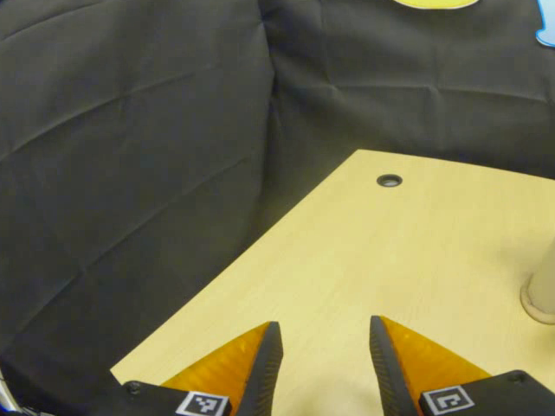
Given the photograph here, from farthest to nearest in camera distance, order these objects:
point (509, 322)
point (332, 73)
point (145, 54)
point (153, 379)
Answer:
point (332, 73) > point (145, 54) > point (153, 379) > point (509, 322)

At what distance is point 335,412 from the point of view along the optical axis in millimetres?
204

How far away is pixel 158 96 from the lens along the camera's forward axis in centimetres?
59.0

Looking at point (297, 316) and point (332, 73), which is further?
point (332, 73)

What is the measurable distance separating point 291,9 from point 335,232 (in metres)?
0.81

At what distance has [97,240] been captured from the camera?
22.08 inches

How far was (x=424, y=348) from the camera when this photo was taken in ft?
0.32

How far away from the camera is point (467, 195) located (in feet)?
1.51

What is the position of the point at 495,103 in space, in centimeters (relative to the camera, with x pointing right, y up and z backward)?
(56.0, 32.0, -49.7)

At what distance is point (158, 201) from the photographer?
683mm

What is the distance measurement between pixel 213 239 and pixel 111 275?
0.36m

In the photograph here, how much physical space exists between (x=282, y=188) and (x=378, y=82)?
1.998 feet

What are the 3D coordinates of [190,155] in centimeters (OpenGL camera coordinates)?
(-24.5, 16.4, -72.6)

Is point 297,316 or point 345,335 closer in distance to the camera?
point 345,335

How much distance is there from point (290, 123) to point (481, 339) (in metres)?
0.91

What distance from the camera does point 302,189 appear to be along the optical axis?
1080mm

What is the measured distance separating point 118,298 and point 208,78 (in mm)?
735

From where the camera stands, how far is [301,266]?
16.35 inches

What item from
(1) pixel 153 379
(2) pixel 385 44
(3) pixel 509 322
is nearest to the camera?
(3) pixel 509 322

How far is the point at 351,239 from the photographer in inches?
17.39

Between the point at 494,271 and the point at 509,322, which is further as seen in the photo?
the point at 494,271

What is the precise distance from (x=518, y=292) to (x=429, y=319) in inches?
5.66

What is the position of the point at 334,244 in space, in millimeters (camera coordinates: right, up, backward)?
(94, -69, -441)
